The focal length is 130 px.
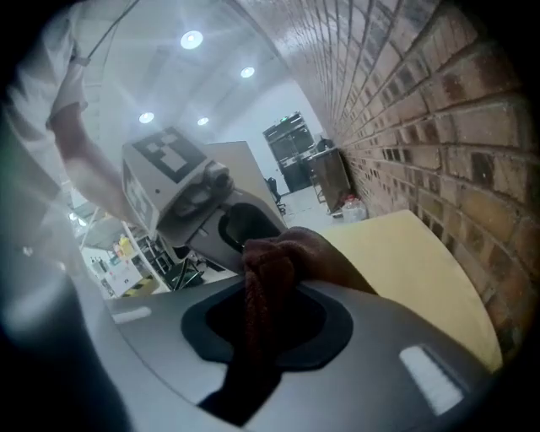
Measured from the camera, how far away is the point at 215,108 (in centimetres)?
440.4

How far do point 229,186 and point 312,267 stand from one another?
0.122 m

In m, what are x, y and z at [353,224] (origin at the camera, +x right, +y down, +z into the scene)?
(0.324, 0.054, 0.441)

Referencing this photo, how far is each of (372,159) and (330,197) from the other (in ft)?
4.205

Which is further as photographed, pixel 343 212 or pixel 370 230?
pixel 343 212

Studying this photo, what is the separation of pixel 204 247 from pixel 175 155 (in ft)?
0.285

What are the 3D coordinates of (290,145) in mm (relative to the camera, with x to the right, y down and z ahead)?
(770, -2484, 4504)

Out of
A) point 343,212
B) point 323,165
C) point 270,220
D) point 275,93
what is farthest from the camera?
point 275,93

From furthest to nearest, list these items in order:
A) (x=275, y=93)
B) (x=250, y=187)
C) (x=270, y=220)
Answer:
1. (x=275, y=93)
2. (x=250, y=187)
3. (x=270, y=220)

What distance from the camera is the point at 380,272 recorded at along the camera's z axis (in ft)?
0.732

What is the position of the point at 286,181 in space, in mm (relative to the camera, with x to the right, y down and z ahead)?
(646, -1171, 5024)

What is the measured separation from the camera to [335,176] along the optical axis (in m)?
1.681

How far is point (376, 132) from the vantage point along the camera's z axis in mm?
395

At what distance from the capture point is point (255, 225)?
17.0 centimetres

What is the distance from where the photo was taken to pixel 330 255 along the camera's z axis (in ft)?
0.350

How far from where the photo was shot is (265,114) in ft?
14.076

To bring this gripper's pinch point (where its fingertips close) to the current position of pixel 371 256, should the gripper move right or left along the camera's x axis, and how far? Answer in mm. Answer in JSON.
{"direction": "right", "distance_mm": 277}

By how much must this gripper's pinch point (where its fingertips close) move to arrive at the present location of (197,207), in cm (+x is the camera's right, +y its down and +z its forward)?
(-6.3, -5.7, 0.7)

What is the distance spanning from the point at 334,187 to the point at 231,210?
6.205 feet

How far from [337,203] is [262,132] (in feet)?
14.115

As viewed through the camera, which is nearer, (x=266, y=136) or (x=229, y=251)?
(x=229, y=251)

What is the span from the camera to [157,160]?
0.081 m

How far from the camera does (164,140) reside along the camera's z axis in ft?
0.290

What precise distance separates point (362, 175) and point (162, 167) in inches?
52.06

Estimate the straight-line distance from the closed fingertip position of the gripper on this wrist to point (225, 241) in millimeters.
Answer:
44

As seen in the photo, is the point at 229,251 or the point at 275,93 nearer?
the point at 229,251

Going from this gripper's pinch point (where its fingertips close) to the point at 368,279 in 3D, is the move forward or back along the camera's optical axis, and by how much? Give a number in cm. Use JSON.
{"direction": "forward", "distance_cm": 12.1}
